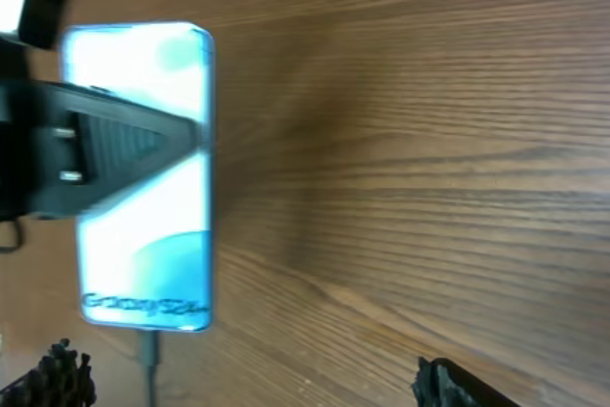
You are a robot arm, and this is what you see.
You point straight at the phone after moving 0.058 m to the left and 0.047 m up.
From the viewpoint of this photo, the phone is 0.218 m away.
